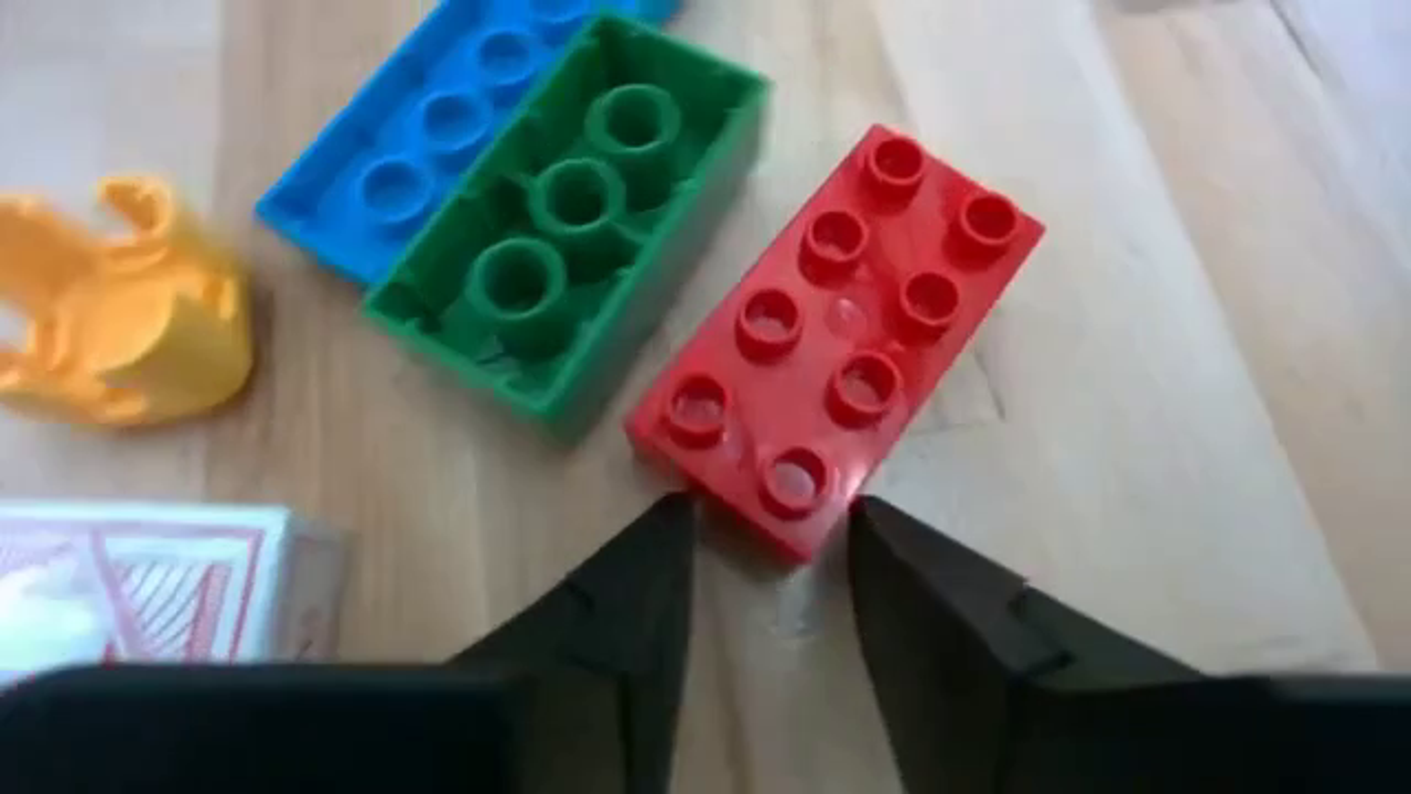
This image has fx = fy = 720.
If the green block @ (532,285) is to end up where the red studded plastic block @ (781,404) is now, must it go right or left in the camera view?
right
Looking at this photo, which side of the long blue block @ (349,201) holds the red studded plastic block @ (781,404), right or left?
right
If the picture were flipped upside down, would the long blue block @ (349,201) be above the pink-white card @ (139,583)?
no
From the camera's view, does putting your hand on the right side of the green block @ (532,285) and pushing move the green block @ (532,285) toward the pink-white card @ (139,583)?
yes
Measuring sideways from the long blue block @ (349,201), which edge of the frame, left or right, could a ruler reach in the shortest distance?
left
